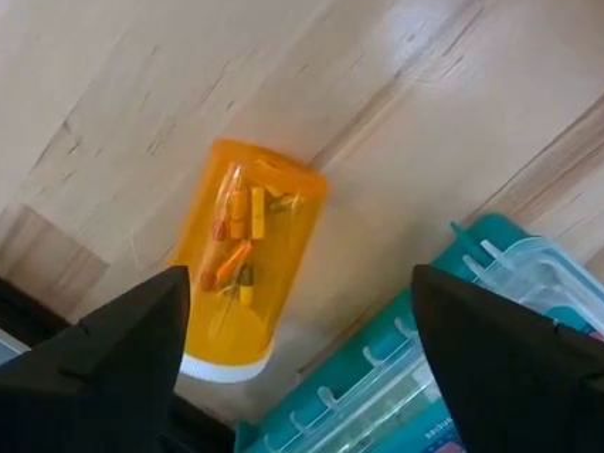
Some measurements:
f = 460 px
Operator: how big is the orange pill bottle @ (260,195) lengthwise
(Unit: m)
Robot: It's about 0.074 meters long.
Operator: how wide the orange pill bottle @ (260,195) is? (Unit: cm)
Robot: I'd say 4.2 centimeters.
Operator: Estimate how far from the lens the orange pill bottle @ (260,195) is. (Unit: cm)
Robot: Around 15.3 centimeters.
